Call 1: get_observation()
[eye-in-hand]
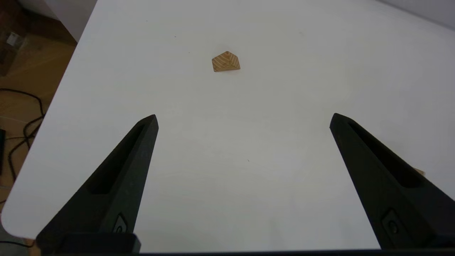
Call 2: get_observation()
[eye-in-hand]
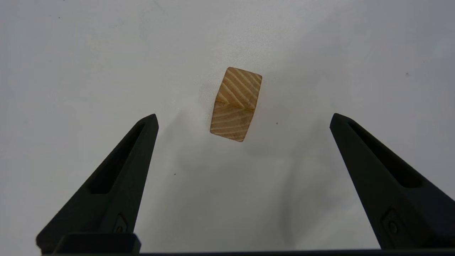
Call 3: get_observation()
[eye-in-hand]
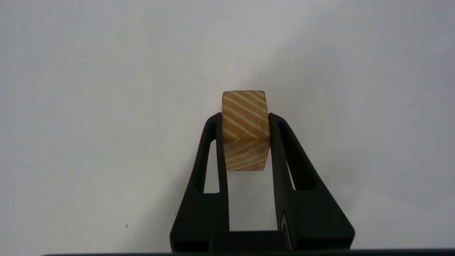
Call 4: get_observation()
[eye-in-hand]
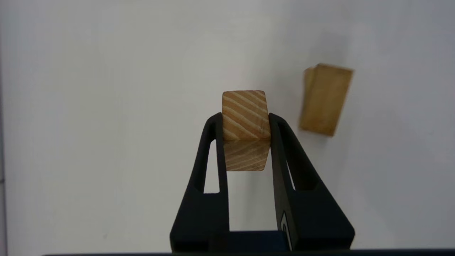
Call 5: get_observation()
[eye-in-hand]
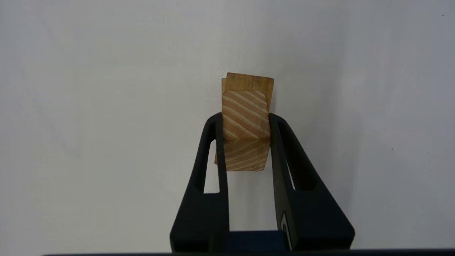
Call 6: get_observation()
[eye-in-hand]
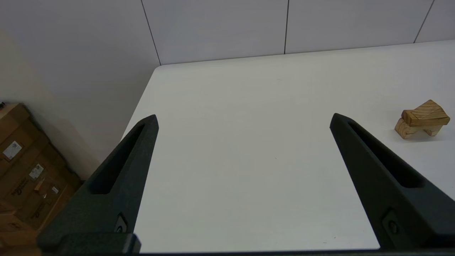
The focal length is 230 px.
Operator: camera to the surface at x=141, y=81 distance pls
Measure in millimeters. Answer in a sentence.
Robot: It's 779 mm away.
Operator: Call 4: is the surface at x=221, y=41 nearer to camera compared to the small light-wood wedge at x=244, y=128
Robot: Nope
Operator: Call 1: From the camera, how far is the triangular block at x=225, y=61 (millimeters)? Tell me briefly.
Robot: 386 mm.
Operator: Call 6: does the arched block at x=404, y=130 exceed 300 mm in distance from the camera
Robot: Yep
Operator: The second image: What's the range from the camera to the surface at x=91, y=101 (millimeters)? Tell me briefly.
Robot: Maybe 163 mm.
